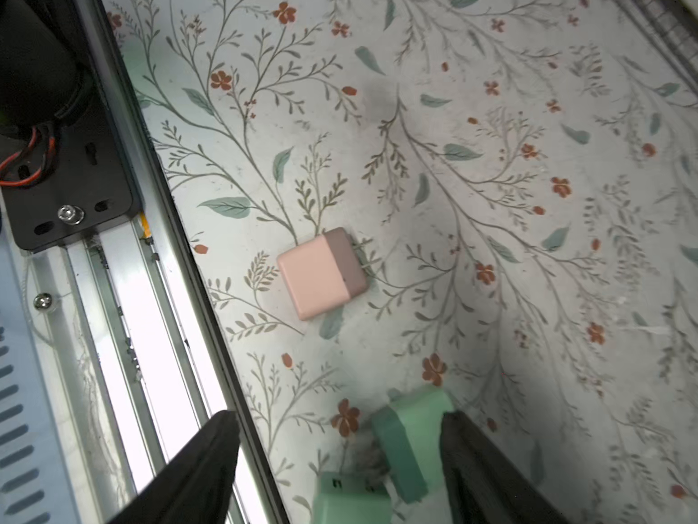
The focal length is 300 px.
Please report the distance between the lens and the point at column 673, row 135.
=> Somewhere near 26.4 cm.
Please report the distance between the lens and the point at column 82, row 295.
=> Somewhere near 18.7 cm.
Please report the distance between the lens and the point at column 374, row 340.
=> Somewhere near 20.3 cm.
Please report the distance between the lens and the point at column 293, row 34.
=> Somewhere near 24.2 cm.
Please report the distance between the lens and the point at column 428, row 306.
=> Somewhere near 21.1 cm.
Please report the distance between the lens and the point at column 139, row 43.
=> Somewhere near 22.6 cm.
